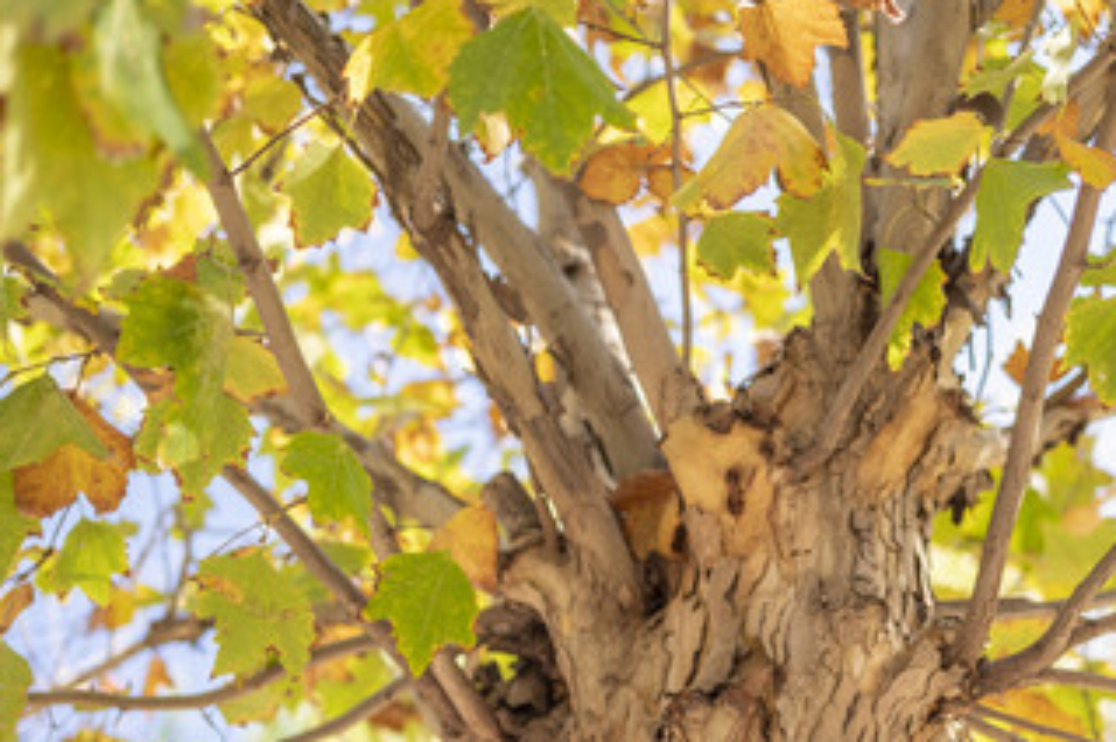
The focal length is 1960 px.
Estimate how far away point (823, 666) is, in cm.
157.5
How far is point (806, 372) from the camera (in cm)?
169.2
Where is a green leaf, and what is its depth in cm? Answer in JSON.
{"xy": [64, 159], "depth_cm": 88.6}
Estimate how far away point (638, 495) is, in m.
1.76
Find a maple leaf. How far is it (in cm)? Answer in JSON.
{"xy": [757, 162], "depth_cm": 136.7}
